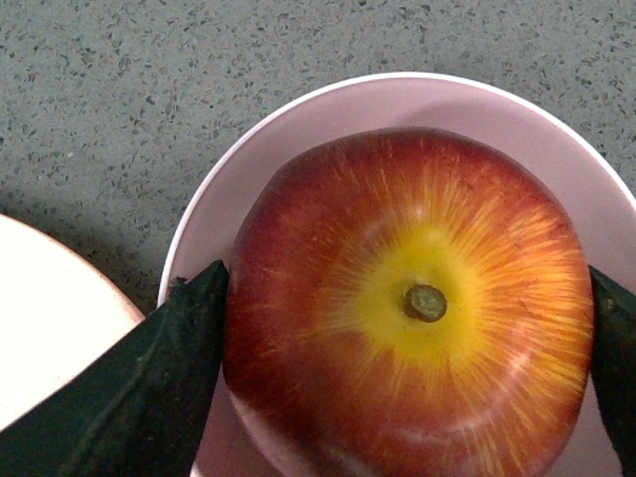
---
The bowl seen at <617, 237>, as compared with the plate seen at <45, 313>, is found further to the right in the image.
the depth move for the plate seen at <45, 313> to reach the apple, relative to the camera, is closer
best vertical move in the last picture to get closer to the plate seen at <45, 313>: down
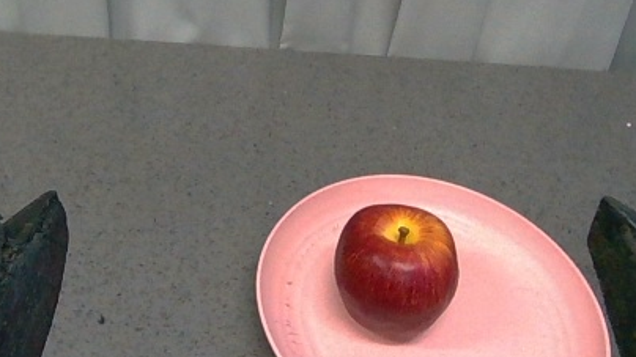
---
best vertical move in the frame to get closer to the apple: down
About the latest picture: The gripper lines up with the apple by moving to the right.
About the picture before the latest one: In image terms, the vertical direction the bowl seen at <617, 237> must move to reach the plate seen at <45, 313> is down.
